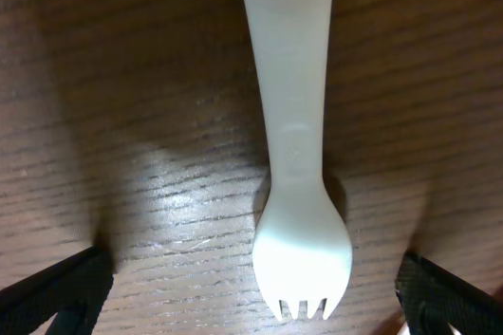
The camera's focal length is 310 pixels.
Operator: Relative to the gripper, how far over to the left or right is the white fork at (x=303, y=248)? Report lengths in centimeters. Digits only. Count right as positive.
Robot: +1.3
